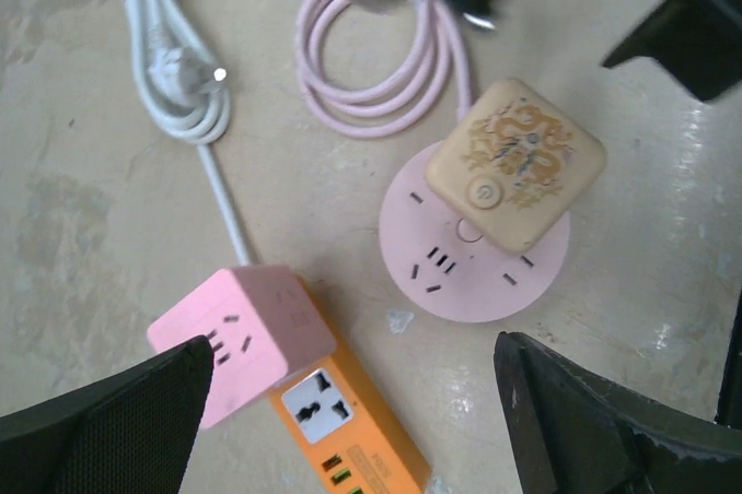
Question: If the picture were mirrored top-to-bottom, would the round pink socket then sit nearer the top edge than the beige cube plug?
Answer: Yes.

Question: Say someone nudges the beige cube plug straight toward the middle of the picture. Would it slide right or left?
Answer: Left.

